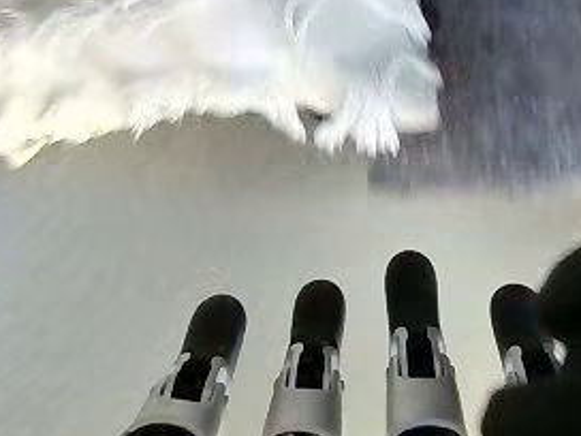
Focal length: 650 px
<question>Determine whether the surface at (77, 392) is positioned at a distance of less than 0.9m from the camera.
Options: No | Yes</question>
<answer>Yes</answer>
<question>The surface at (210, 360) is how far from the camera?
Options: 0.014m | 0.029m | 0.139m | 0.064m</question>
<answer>0.139m</answer>
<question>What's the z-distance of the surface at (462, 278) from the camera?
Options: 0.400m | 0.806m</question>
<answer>0.806m</answer>
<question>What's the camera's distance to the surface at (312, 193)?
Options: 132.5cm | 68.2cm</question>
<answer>68.2cm</answer>
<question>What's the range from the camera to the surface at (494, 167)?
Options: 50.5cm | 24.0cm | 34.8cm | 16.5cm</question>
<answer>34.8cm</answer>
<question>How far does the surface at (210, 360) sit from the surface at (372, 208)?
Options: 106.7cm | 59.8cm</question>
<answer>59.8cm</answer>
